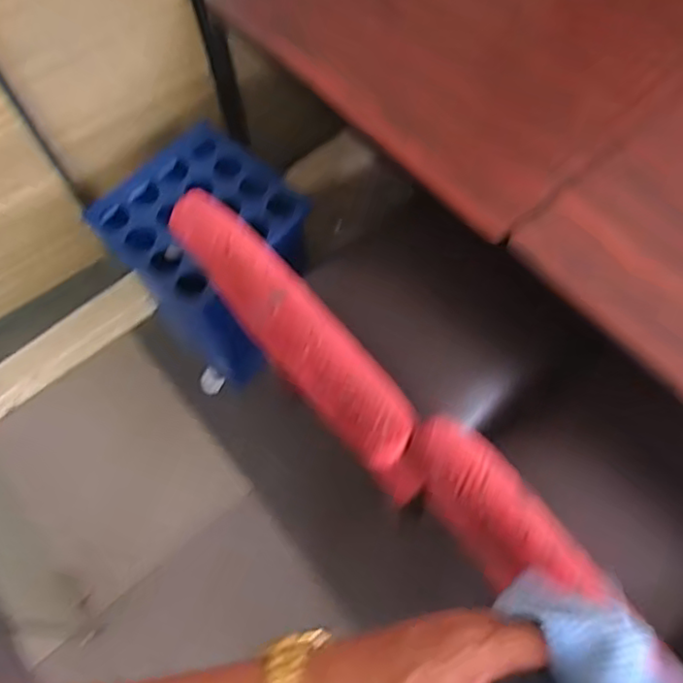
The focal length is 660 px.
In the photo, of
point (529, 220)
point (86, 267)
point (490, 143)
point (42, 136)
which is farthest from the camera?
point (86, 267)

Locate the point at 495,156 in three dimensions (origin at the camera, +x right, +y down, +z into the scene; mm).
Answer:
(269, -323, 1150)

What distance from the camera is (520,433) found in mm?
1257

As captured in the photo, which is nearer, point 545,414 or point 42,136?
point 545,414

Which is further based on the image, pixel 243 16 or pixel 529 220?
pixel 243 16

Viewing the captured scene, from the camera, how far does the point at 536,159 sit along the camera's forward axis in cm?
111.8

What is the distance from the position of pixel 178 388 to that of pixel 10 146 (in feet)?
2.385

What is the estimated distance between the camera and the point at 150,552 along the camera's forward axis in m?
1.739

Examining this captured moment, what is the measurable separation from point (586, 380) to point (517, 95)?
542 millimetres

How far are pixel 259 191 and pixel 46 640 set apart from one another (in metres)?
1.023

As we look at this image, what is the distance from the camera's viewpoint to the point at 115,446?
1805mm

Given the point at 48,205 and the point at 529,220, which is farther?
the point at 48,205

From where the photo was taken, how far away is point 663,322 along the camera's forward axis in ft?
3.207

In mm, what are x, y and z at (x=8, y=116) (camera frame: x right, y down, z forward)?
(-671, -452, 1323)

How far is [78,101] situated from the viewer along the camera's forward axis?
144.0 centimetres

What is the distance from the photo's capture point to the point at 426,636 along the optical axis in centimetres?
35.2

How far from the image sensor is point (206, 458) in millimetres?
1747

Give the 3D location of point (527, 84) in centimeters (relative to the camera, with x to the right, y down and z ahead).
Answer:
(34.4, -47.5, 121.7)

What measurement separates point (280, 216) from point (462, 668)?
1110mm

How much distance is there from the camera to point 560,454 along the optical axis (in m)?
1.250

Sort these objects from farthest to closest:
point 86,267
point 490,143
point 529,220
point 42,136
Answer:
point 86,267
point 42,136
point 490,143
point 529,220

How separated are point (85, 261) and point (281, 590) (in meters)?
0.960

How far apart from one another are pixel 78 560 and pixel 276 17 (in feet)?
4.730
